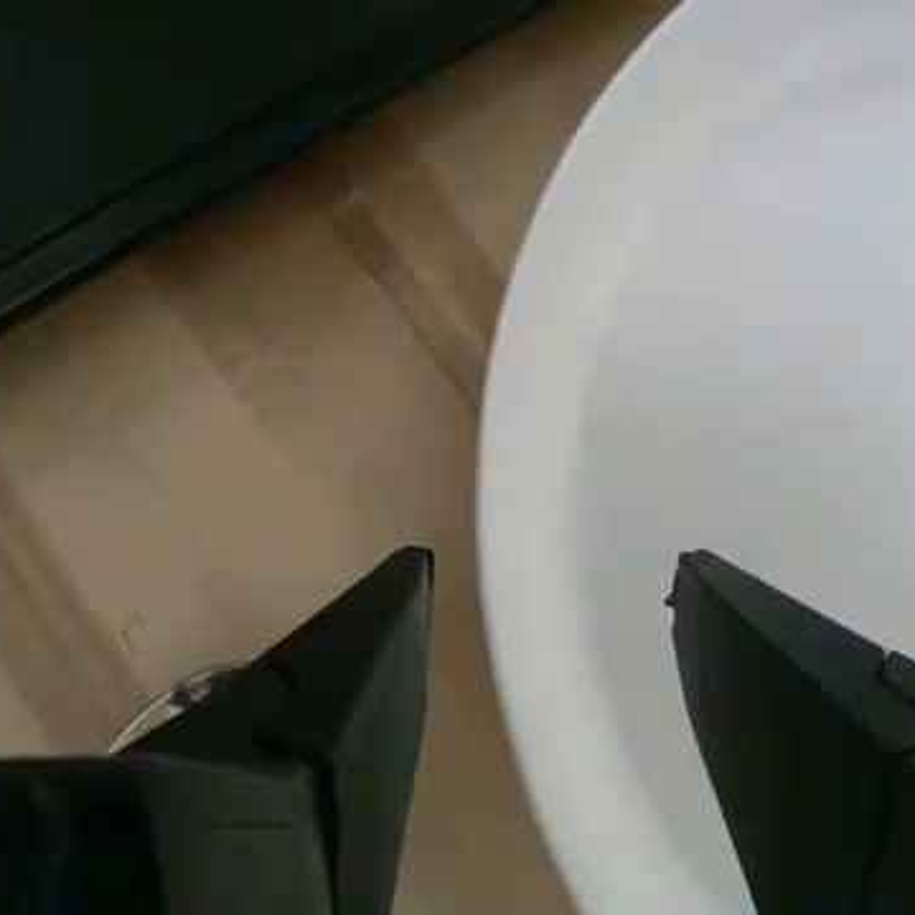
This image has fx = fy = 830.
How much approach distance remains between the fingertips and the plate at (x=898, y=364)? 7 centimetres
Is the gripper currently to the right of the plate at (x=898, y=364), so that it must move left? no
